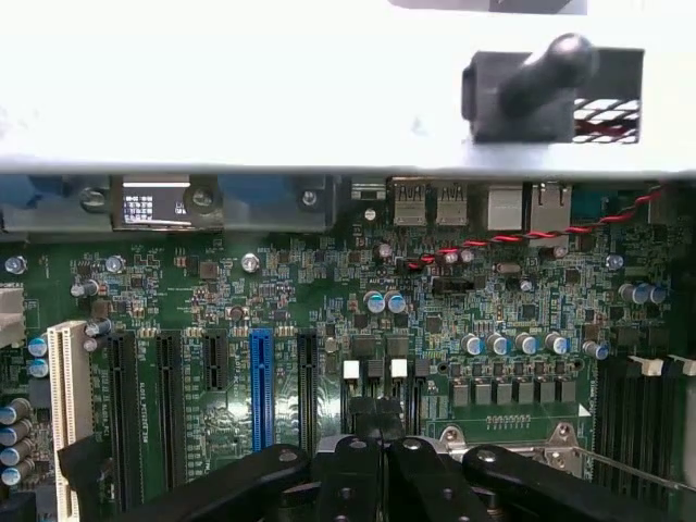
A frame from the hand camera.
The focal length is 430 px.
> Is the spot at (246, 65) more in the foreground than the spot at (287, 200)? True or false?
true
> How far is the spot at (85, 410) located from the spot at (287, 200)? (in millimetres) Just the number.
165
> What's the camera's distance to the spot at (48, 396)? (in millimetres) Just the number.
184
